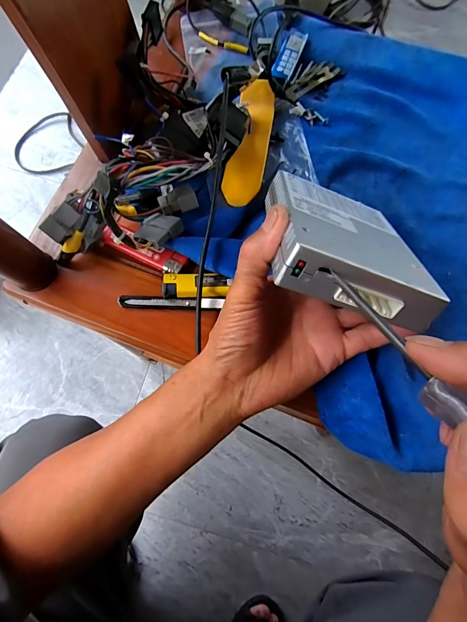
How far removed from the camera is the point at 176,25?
0.385m

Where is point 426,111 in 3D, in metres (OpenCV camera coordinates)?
(0.204, -0.211, 0.362)

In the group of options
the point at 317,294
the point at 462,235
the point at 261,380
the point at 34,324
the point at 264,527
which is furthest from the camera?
the point at 34,324

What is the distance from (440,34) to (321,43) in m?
0.883

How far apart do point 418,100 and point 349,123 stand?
0.081m

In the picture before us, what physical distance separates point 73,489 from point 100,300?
0.487 ft

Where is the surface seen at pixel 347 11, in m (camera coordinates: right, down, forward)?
(0.298, -0.787, 0.899)

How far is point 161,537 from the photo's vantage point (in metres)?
0.619

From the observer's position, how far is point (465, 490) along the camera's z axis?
110 millimetres

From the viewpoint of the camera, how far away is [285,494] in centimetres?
64.9

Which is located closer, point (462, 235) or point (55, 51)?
point (55, 51)

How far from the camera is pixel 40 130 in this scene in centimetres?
82.8

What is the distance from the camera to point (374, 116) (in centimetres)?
36.3

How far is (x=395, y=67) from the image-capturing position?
1.230ft

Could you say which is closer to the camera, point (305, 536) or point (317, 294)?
point (317, 294)

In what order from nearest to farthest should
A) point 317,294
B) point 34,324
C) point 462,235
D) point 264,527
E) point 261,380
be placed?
point 317,294, point 261,380, point 462,235, point 264,527, point 34,324

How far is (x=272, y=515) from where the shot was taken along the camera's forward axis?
63.8 cm

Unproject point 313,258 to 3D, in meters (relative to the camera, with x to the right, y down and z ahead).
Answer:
(0.044, -0.029, 0.191)

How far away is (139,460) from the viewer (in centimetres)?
25.2

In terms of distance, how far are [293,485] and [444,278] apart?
502 millimetres

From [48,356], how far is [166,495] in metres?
0.357

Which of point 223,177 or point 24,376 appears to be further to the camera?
point 24,376

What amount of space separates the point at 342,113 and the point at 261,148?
101mm
